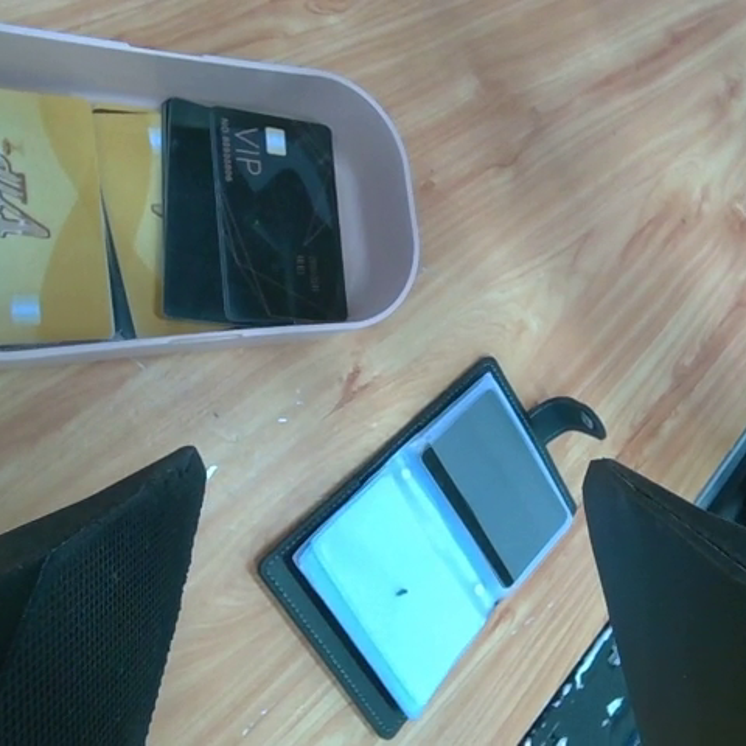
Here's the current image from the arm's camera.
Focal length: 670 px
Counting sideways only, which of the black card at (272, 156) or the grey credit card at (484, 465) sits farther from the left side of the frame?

the grey credit card

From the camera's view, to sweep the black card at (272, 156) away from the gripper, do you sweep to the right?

no

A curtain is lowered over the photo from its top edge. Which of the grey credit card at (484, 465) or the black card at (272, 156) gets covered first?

the black card

